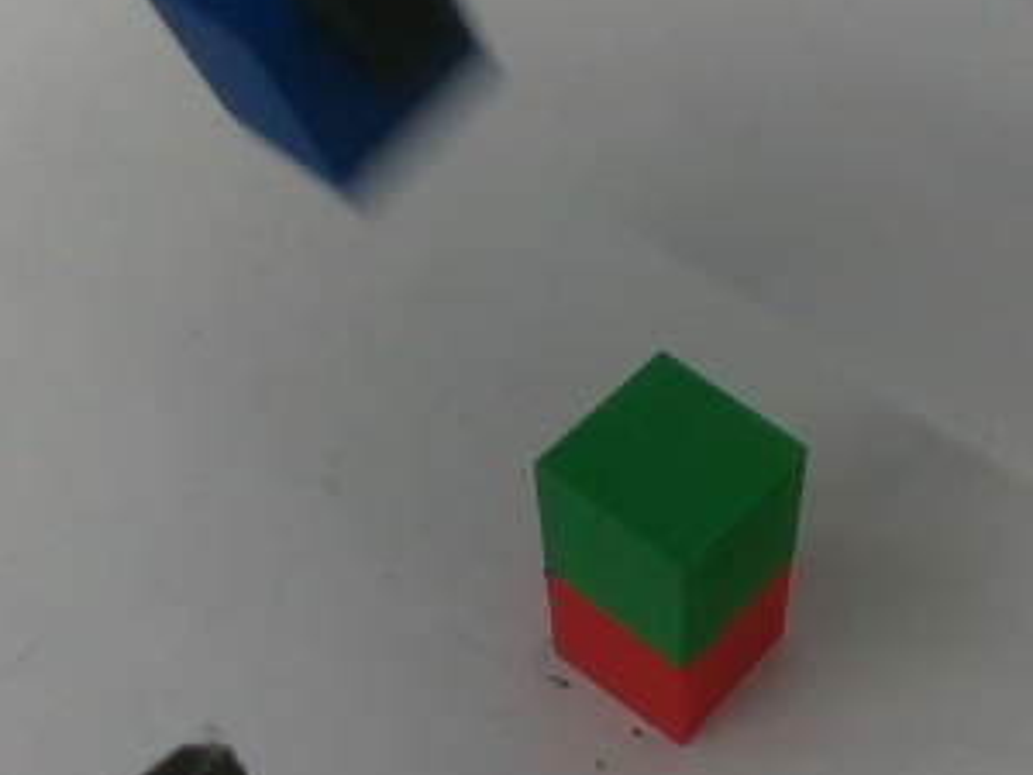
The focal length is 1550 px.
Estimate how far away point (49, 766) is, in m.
0.452
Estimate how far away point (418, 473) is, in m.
0.517
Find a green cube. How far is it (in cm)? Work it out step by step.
Location: (669, 483)
Edge pixels: (594, 601), (743, 407)
Span in the image = √((743 - 594)² + (601 - 407)²) = 245 px
Actual span ≈ 6.6 cm
Distance = focal length · actual span / span in the image = 1550 · 6.6 / 245 = 41.8 cm
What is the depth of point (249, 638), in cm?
47.8
